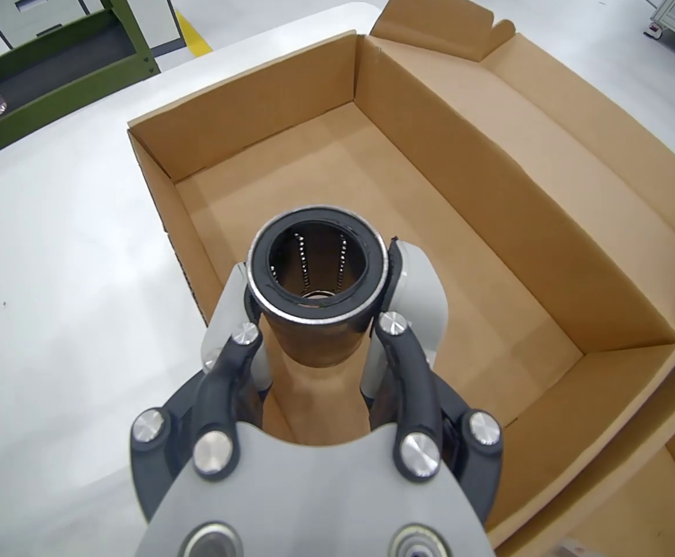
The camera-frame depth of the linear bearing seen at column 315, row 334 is 101 mm.
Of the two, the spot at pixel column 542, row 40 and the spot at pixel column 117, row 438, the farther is the spot at pixel column 542, row 40.
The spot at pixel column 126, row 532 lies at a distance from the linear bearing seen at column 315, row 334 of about 197 mm.
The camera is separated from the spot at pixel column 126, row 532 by 162 mm.
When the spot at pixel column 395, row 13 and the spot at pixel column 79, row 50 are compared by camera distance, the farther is the spot at pixel column 79, row 50.
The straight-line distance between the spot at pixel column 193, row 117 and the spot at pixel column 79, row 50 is 900 mm.
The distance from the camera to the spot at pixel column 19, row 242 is 232 mm.
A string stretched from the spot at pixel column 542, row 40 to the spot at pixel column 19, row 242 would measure 2280 mm.
